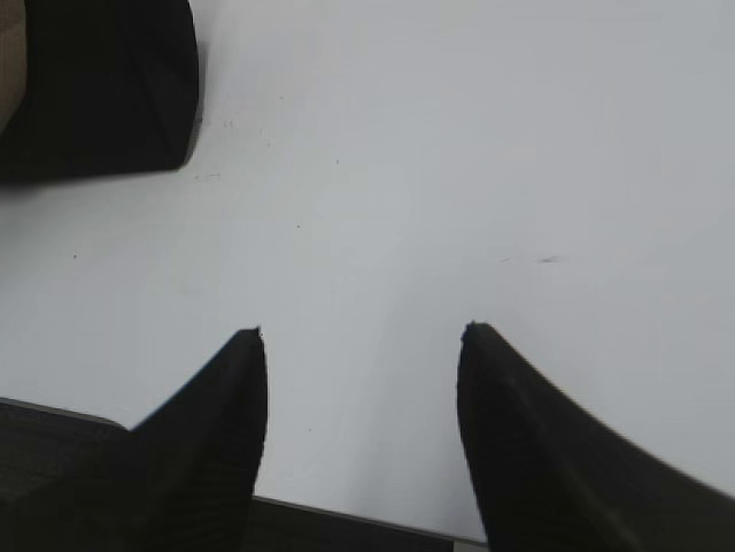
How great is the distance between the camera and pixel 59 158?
1.287 ft

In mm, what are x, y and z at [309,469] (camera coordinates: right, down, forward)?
(-33, 119, 313)

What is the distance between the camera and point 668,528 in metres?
0.057

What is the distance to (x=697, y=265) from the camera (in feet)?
1.227

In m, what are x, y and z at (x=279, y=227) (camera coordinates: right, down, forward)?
(-0.063, -0.019, 0.391)

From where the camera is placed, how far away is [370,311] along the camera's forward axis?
0.359 metres

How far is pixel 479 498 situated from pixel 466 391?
2.0cm

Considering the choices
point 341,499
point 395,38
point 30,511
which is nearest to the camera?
point 30,511

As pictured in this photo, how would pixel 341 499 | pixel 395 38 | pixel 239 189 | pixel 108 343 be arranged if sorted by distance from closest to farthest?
1. pixel 341 499
2. pixel 108 343
3. pixel 239 189
4. pixel 395 38

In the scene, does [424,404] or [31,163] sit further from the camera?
[31,163]

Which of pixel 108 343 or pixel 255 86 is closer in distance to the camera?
pixel 108 343

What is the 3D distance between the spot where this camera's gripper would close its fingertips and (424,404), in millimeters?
220

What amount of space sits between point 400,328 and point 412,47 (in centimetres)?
25.6

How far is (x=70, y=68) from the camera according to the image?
335 millimetres

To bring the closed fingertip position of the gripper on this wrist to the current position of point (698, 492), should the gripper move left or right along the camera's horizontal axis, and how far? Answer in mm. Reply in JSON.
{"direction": "right", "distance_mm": 39}

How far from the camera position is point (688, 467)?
1.023ft

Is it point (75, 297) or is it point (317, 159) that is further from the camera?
point (317, 159)

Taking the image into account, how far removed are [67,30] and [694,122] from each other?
0.434 m

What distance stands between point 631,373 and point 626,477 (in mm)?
300

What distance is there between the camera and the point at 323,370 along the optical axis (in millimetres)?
340

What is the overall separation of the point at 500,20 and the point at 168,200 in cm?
32.1

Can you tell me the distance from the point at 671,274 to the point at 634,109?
0.476ft

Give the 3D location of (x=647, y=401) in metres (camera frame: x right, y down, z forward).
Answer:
(0.161, 0.085, 0.329)

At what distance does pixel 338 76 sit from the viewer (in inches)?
18.23

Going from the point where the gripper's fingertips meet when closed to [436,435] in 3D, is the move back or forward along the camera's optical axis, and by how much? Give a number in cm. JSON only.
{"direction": "forward", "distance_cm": 20.0}

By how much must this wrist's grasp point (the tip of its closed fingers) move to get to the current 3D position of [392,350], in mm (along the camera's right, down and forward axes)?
(15, 33, 225)

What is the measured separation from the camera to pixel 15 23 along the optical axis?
12.88 inches
